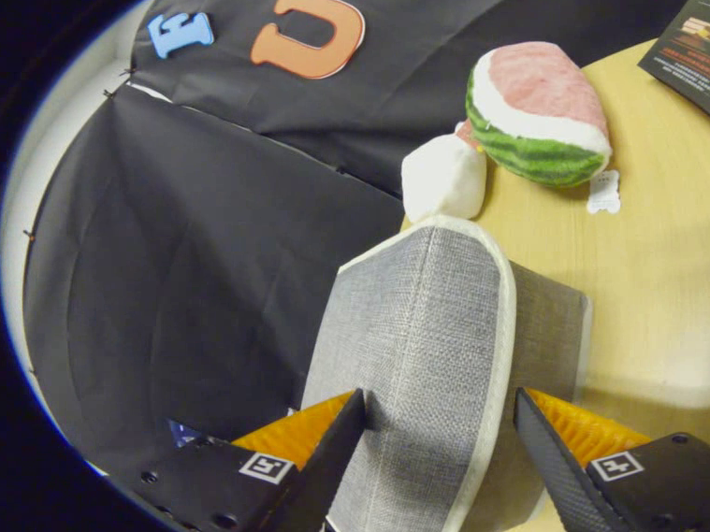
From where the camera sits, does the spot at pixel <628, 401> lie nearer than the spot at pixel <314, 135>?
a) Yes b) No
a)
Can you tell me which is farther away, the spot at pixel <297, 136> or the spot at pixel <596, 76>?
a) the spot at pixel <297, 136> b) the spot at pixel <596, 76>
a)
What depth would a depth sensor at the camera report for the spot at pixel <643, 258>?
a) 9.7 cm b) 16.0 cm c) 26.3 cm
b)
